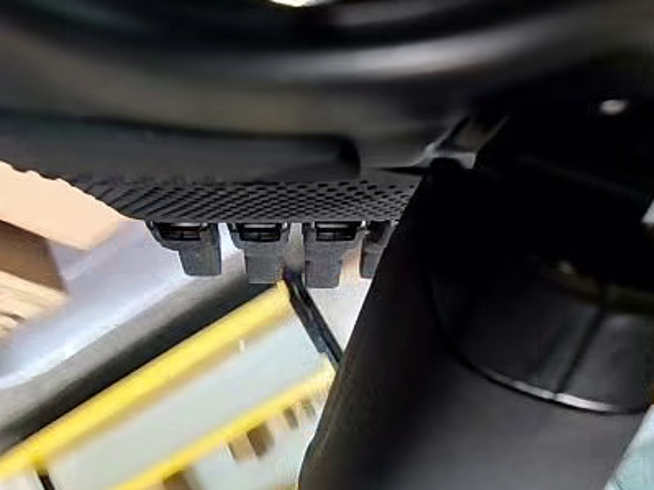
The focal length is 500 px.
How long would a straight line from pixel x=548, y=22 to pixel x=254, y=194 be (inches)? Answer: around 1.9 inches
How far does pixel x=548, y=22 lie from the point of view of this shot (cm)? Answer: around 4.6 centimeters
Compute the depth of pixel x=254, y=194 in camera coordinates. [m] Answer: around 0.083 meters
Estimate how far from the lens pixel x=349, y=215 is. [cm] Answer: around 9.4 centimeters
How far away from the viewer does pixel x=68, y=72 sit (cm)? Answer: around 4.9 centimeters
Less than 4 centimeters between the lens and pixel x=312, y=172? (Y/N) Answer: N
